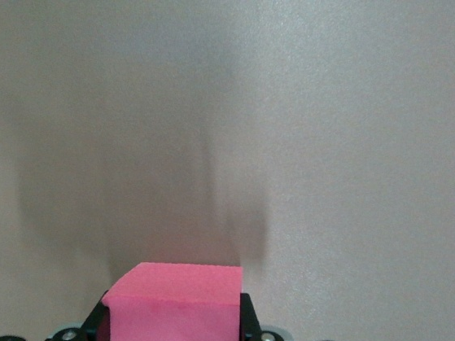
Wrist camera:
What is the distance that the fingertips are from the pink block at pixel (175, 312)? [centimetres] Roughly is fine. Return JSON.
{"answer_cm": 4}
